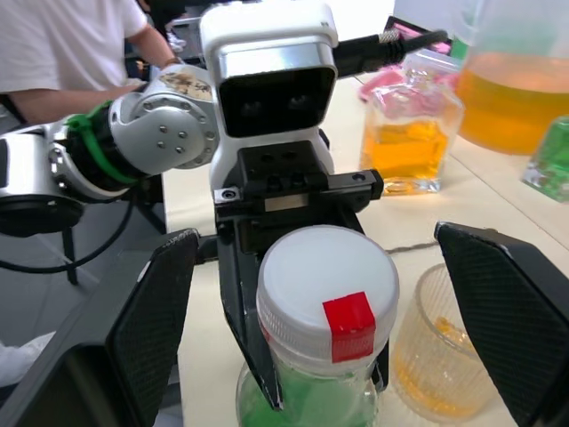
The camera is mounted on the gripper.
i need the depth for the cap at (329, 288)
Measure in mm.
About 85 mm.
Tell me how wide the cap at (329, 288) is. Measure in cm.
Just about 3.5 cm.
